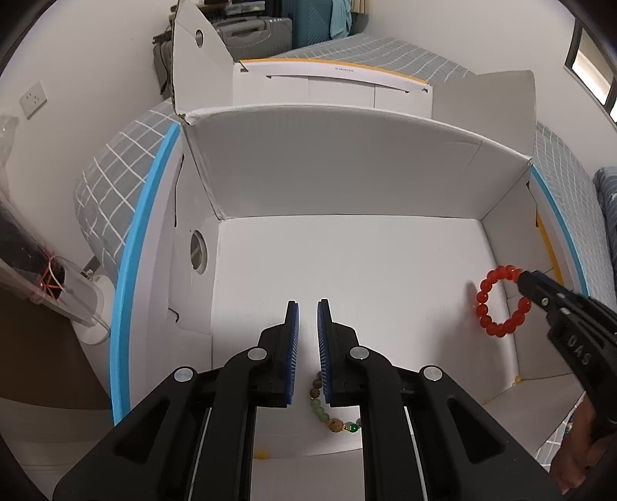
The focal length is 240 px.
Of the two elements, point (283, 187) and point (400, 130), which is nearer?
point (400, 130)

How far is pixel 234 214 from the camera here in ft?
0.728

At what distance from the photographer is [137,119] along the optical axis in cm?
32.4

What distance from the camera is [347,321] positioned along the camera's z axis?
0.193 meters

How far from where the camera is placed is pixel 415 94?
12.50 inches

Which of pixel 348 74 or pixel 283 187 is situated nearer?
pixel 283 187

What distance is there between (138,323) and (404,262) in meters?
0.221

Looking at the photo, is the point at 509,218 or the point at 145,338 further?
the point at 509,218

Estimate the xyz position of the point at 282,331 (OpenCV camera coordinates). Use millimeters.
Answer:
(-10, 32, 93)

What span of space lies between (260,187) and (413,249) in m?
0.162

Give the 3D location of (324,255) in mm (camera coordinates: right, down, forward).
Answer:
(17, 2, 218)

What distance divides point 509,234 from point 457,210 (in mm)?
77

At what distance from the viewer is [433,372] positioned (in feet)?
0.199

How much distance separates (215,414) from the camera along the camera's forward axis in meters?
0.047

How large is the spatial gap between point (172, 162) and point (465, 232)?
1.004ft

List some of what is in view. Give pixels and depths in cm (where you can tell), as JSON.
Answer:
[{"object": "wall socket", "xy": [32, 99]}, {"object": "red bracelet", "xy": [501, 301]}, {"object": "white cardboard box", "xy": [347, 185], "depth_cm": 20.0}, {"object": "wooden bead bracelet", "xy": [328, 412]}]

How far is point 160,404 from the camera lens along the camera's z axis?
48 mm

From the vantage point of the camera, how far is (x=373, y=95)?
31.6cm
